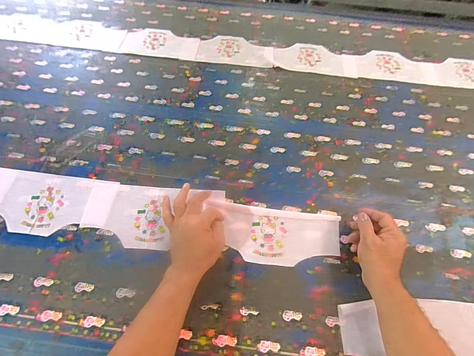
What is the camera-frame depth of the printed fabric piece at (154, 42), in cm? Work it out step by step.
Opposite edges: (123, 40), (198, 48)
Actual size across the view ≈ 23.9 cm
Size in the image = √((198 − 123)² + (48 − 40)²) = 75 px
Focal length ≈ 250 px
Depth = focal length × actual size ÷ size in the image = 250 × 23.9 ÷ 75 = 79.7 cm
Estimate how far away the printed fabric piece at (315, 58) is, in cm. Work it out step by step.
Opposite edges: (273, 54), (355, 64)
Actual size across the view ≈ 25.8 cm
Size in the image = √((355 − 273)² + (64 − 54)²) = 83 px
Depth = focal length × actual size ÷ size in the image = 250 × 25.8 ÷ 83 = 77.7 cm
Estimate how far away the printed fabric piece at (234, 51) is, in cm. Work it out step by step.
Opposite edges: (198, 47), (272, 54)
Actual size across the view ≈ 23.4 cm
Size in the image = √((272 − 198)² + (54 − 47)²) = 74 px
Depth = focal length × actual size ÷ size in the image = 250 × 23.4 ÷ 74 = 79.1 cm
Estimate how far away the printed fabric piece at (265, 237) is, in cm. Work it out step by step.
Opposite edges: (206, 205), (339, 223)
Actual size across the view ≈ 27.3 cm
Size in the image = √((339 − 206)² + (223 − 205)²) = 134 px
Depth = focal length × actual size ÷ size in the image = 250 × 27.3 ÷ 134 = 50.9 cm
